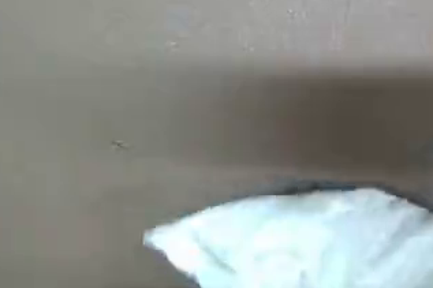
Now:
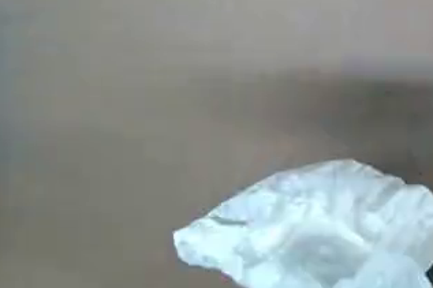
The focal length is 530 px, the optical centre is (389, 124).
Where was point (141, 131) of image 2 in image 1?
[74, 281]
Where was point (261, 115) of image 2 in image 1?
hidden
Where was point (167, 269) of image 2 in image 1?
out of view
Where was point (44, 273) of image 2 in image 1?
out of view
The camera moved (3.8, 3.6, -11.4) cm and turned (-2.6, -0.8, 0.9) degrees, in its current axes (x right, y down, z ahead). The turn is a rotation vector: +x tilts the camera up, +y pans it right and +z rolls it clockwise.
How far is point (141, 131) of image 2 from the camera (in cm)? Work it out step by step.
Same point in image 1: (74, 281)
Lens distortion: small
Without the rotation = (74, 281) rotated by (2.6, 0.8, -0.9) degrees = (90, 259)
Parallax in y = 259 − 131 = 128 px
Pixels from centre = 259 − 124 = 135 px
Depth = (focal length × move down − pixels from centre × move ahead) / parallax = (530 × 3.6 − 135 × (-11.4)) / 128 = (1908 − (-1539)) / 128 = 3447 / 128 = 26.9 cm
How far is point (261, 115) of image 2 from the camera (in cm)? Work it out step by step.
Same point in image 1: hidden, so can't triangulate
Estimated depth ≈ 26.8 cm
